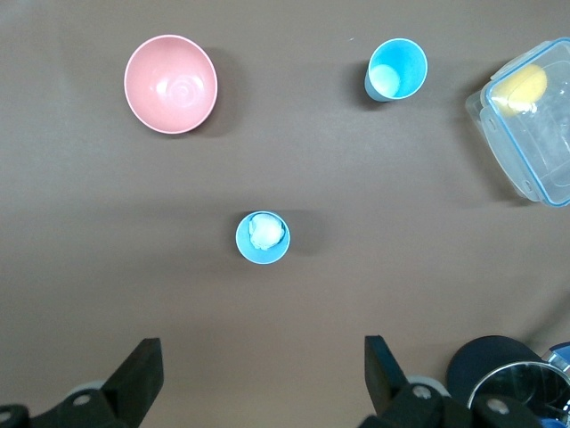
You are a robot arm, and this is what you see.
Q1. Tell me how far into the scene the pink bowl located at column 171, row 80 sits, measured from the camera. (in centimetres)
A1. Estimated at 52.4 cm.

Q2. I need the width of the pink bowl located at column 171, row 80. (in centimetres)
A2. I'd estimate 13.3 cm.

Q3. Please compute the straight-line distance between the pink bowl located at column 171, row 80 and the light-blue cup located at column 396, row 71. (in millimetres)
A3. About 342 mm apart.

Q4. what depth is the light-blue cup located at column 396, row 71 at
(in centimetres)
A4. 51.4 cm from the camera.

